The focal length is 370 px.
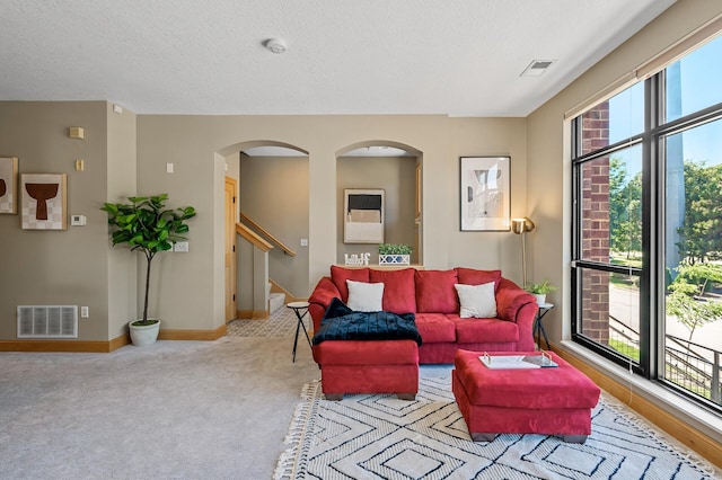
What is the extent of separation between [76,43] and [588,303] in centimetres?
495

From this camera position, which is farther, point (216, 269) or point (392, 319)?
point (216, 269)

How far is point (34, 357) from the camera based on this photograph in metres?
3.89

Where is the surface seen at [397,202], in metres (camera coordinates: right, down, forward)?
(0.68, -0.70, 6.86)

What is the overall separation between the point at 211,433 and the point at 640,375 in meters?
3.08

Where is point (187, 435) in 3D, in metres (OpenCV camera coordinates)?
(-1.10, 1.25, 2.35)

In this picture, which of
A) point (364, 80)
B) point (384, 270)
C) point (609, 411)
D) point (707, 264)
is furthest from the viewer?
point (384, 270)

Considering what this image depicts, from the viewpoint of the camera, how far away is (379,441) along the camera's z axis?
7.40 ft

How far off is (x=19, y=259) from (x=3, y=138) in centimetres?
135

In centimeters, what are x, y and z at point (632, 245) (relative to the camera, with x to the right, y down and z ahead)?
(211, 4, 288)

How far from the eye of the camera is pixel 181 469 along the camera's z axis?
79.0 inches

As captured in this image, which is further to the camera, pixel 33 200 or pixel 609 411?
pixel 33 200

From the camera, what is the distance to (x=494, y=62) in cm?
316

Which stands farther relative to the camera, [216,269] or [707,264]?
[216,269]

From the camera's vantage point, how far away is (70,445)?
7.38 ft

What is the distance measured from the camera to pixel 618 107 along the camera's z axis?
10.1 ft

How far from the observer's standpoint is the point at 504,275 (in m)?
4.60

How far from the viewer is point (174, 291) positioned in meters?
4.51

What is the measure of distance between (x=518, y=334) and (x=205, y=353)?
3.23m

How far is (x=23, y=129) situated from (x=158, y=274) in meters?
2.11

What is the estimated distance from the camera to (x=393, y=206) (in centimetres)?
686

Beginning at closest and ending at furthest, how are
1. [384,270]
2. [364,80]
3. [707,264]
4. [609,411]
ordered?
[707,264] < [609,411] < [364,80] < [384,270]

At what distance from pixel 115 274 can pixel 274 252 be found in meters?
3.05
